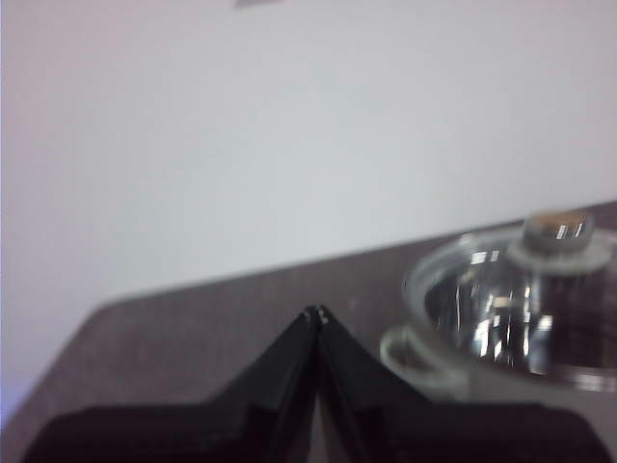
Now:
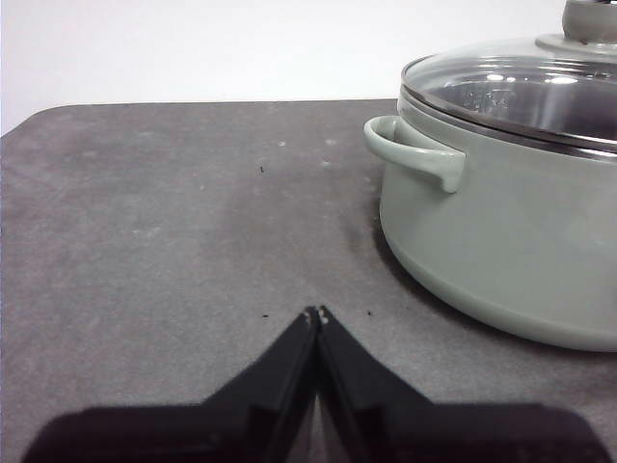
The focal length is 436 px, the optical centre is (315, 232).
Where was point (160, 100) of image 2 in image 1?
[197, 281]
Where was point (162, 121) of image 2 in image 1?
[201, 304]
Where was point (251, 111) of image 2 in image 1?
[277, 280]
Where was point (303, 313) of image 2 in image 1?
on the gripper
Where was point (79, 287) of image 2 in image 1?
out of view
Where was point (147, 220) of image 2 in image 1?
hidden
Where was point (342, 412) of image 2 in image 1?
on the gripper
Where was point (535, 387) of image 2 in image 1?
out of view
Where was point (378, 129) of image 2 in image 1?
[390, 344]
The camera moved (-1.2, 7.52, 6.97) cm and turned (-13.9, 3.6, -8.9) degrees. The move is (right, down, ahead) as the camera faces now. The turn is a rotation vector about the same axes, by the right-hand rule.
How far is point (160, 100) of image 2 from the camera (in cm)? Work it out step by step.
Match in image 1: (197, 281)
Lens distortion: small
With the camera's turn undone = (197, 281) rotated by (13.9, -3.6, 8.9) degrees = (168, 153)
Disparity in y = 153 − 100 = 53 px
Pixels from centre = 153 − 232 = -79 px
Depth = (focal length × move down − pixels from centre × move ahead) ÷ disparity = (436 × 7.52 − (-79) × 6.97) ÷ 53 = (3278.72 − (-550.63)) ÷ 53 = 3829.35 ÷ 53 = 72.3 cm
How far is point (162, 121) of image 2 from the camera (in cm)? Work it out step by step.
Match in image 1: (201, 304)
Lens distortion: small
With the camera's turn undone = (201, 304) rotated by (13.9, -3.6, 8.9) degrees = (170, 177)
Disparity in y = 177 − 121 = 56 px
Pixels from centre = 177 − 232 = -55 px
Depth = (focal length × move down − pixels from centre × move ahead) ÷ disparity = (436 × 7.52 − (-55) × 6.97) ÷ 56 = (3278.72 − (-383.35)) ÷ 56 = 3662.07 ÷ 56 = 65.4 cm
